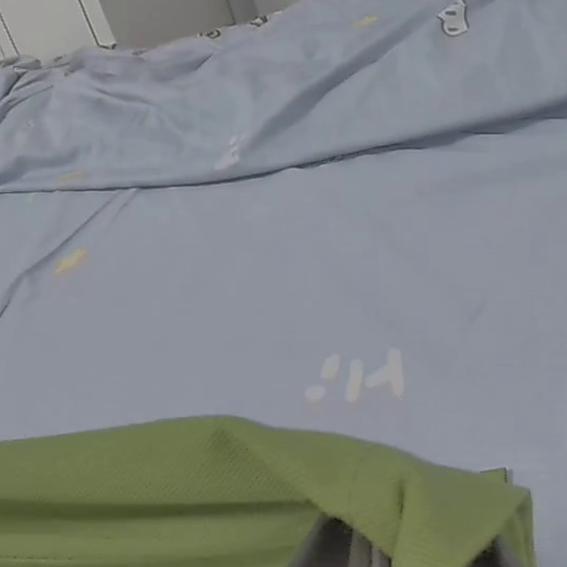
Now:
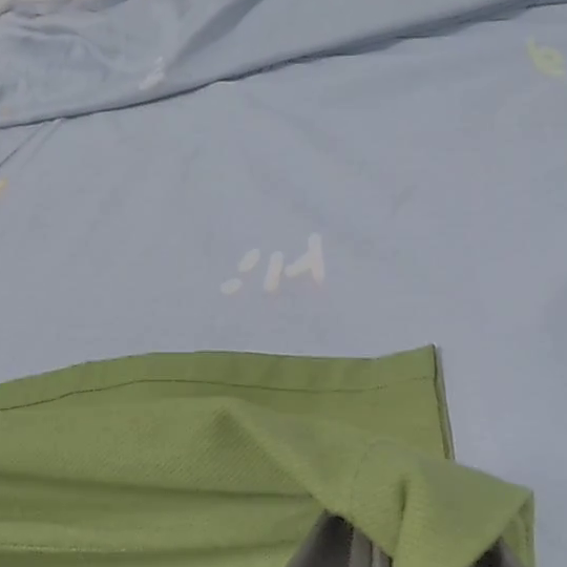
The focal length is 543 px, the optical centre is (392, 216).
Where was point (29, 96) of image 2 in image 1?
[103, 161]
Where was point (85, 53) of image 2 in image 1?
[159, 124]
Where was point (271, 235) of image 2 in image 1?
[351, 341]
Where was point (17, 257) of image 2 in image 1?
[99, 336]
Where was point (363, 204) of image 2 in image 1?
[438, 316]
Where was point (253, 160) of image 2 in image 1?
[330, 258]
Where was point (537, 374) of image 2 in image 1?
out of view
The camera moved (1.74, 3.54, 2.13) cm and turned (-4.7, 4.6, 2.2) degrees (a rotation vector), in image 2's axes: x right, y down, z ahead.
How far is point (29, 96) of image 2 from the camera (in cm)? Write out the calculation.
In image 1: (103, 161)
Lens distortion: too large to triangulate
Depth by eye ≈ 50.0 cm
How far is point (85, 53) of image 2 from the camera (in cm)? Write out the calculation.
In image 1: (159, 124)
Lens distortion: too large to triangulate
Depth by eye ≈ 49.5 cm
